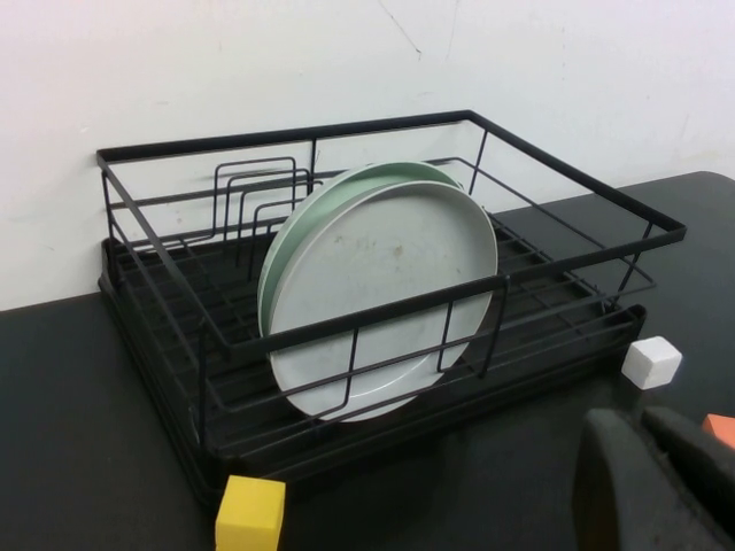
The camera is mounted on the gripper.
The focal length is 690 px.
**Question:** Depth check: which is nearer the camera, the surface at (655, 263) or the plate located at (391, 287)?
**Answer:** I'd say the plate located at (391, 287).

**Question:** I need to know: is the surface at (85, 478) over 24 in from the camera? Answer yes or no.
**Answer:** No

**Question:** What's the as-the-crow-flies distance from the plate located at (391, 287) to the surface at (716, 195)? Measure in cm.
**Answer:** Roughly 67.3 cm in a straight line.

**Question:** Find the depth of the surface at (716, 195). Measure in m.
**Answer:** Somewhere near 0.973 m.

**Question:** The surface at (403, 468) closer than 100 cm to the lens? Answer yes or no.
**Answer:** Yes

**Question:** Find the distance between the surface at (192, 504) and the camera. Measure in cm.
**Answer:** The camera is 46.3 cm from the surface at (192, 504).

